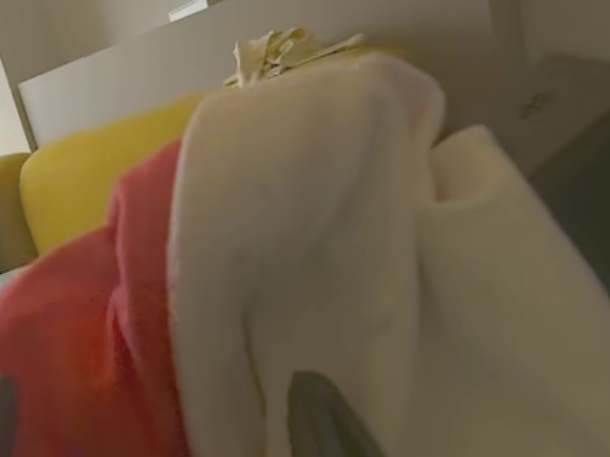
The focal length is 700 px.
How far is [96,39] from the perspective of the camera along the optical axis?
6.521ft

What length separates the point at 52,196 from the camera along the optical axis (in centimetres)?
167.4

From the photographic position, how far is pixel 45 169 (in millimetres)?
1689

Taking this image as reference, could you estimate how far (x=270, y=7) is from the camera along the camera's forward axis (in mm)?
1463
